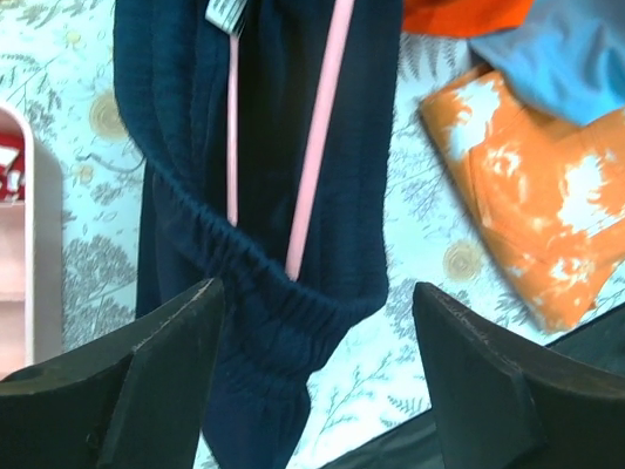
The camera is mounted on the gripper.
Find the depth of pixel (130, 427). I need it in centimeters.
7.9 cm
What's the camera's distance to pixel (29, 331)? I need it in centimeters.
27.6 cm
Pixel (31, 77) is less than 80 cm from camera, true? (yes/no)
yes
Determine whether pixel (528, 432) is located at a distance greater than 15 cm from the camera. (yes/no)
no
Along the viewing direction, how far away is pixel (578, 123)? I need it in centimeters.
38.7 cm
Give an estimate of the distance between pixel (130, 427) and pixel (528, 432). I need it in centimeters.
6.4 cm
